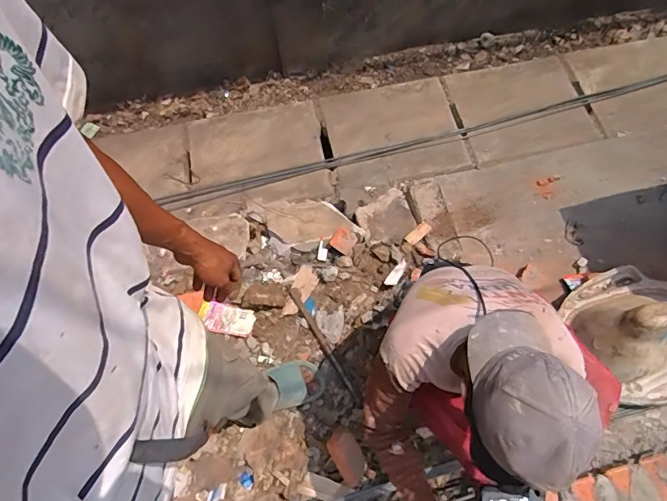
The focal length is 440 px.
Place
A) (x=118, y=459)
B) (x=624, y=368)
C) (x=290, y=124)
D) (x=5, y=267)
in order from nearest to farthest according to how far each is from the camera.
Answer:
(x=5, y=267), (x=118, y=459), (x=624, y=368), (x=290, y=124)

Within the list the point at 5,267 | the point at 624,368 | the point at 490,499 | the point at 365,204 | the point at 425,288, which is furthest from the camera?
the point at 365,204

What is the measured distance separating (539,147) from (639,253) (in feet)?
1.904

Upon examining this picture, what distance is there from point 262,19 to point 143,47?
0.503m

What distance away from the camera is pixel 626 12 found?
2066 mm

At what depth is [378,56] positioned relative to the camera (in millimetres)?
2090

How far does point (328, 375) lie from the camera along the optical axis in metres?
1.360

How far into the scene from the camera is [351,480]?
1324 millimetres

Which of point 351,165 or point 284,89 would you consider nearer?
point 351,165

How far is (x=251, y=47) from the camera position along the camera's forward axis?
1.938 m

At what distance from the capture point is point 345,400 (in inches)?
52.40

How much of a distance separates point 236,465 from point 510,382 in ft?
3.168

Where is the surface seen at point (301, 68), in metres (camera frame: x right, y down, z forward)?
(-0.145, -0.850, 2.026)

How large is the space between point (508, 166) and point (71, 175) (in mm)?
1633

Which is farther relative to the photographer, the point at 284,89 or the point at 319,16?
the point at 284,89

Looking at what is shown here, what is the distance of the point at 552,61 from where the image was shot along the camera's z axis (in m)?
2.007

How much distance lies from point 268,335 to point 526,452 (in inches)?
38.19

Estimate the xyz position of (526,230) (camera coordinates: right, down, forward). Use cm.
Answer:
(69.1, -7.1, 154.7)

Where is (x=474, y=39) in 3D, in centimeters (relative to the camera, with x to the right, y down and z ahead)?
(68.6, -102.1, 208.6)

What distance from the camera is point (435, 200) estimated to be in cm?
162.6

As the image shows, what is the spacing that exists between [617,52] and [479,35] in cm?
61.6

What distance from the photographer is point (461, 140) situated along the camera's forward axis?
1.878m

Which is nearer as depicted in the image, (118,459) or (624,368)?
(118,459)
